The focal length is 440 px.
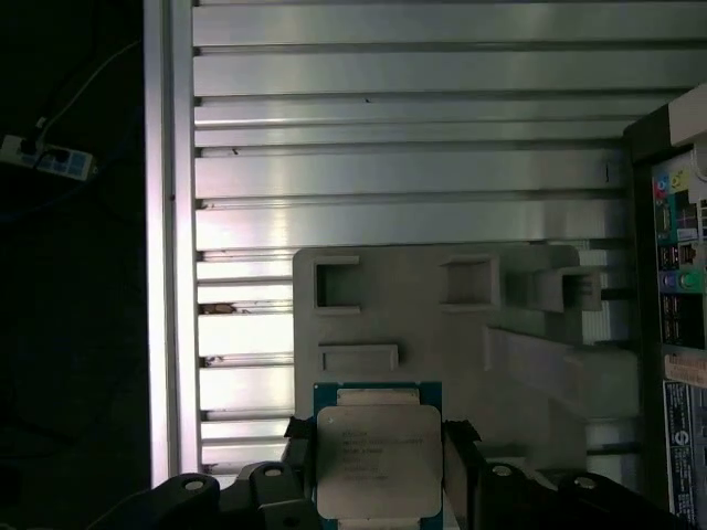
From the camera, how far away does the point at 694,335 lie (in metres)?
0.289

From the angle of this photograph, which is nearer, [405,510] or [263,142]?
[405,510]

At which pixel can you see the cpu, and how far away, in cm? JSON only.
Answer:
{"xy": [378, 473], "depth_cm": 14.2}

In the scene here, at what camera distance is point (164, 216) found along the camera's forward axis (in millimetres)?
327

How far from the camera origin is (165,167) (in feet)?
1.080

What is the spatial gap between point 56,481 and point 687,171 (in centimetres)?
141.3

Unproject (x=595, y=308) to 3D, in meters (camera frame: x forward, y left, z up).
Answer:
(0.290, -0.162, -0.026)

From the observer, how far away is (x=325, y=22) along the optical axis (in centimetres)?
33.8

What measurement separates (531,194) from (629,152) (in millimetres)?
76

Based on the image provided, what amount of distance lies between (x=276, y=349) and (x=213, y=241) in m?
0.094

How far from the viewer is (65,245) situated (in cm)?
111.2

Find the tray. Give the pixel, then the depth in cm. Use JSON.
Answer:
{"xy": [443, 331], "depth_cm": 32.5}

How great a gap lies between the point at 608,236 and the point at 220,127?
312 millimetres

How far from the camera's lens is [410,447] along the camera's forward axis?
14.3cm

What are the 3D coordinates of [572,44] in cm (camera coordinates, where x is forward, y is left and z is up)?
(34.4, -17.5, 18.0)

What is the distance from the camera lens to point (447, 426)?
0.143 meters

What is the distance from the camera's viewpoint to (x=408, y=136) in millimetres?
336

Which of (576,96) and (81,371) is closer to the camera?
(576,96)
